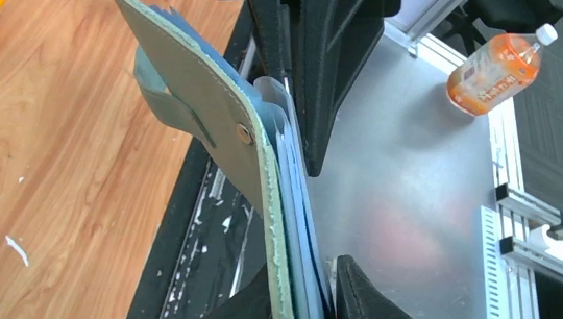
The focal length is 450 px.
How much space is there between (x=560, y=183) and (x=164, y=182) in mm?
2771

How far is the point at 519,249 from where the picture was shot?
2.356ft

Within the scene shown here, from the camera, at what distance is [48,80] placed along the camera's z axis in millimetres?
515

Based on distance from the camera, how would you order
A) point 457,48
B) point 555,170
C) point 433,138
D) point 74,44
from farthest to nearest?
1. point 555,170
2. point 457,48
3. point 433,138
4. point 74,44

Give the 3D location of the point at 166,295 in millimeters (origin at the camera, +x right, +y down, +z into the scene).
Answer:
(-118, 141, 465)

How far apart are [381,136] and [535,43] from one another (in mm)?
315

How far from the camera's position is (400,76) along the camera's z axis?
823mm

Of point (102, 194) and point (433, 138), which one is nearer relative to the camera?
point (102, 194)

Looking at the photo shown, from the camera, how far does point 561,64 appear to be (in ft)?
11.169

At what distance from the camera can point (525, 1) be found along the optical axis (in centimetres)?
220.3

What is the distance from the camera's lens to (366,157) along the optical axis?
685mm

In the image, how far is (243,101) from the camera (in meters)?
0.116

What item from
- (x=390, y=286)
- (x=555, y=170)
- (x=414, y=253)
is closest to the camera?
(x=390, y=286)

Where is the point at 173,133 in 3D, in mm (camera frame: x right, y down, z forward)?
(-127, -29, 553)

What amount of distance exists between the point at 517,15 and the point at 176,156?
7.010ft

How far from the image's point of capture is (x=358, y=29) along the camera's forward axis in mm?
175

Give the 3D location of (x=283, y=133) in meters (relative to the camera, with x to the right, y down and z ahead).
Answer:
(0.001, -0.006, 0.117)

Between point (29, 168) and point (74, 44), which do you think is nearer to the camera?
point (29, 168)

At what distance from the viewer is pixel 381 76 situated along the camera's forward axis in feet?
2.611

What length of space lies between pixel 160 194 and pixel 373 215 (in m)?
0.298

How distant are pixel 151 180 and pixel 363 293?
0.445 metres

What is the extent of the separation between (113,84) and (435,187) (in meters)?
0.501

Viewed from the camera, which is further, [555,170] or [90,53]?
[555,170]
